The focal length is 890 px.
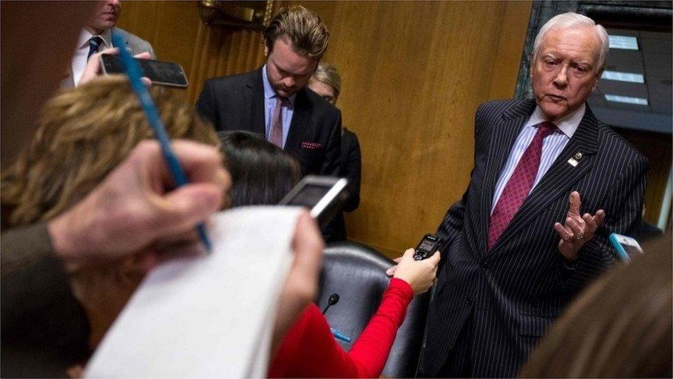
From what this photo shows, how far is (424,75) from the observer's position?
3.77m

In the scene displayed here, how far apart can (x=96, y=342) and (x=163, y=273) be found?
0.26ft

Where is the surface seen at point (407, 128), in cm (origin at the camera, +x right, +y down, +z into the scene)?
(30, -26, 379)

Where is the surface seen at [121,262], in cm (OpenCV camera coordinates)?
(-13, 4, 53)

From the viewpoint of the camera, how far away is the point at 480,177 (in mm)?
2365

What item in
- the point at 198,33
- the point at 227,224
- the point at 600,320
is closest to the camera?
the point at 600,320

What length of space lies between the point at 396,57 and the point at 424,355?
1739 mm

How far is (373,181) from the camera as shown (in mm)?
3877

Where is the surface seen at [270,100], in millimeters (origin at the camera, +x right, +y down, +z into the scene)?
(-207, -280, 2797)

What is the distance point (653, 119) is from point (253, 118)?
35.9ft

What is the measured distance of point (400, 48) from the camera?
150 inches

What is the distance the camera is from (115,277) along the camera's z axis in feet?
1.84

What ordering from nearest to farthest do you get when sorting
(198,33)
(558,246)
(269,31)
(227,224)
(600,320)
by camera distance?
(600,320)
(227,224)
(558,246)
(269,31)
(198,33)

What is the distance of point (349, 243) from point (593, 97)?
1091cm

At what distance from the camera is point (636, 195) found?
2.22 m

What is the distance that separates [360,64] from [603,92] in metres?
8.80

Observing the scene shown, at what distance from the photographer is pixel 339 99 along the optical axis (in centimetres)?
395

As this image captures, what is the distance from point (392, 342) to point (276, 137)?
1.31 metres

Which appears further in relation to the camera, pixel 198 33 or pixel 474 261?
pixel 198 33

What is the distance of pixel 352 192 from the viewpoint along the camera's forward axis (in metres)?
3.59

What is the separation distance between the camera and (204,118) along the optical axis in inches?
28.8

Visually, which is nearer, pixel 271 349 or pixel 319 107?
pixel 271 349

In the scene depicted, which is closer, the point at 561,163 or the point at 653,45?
the point at 561,163
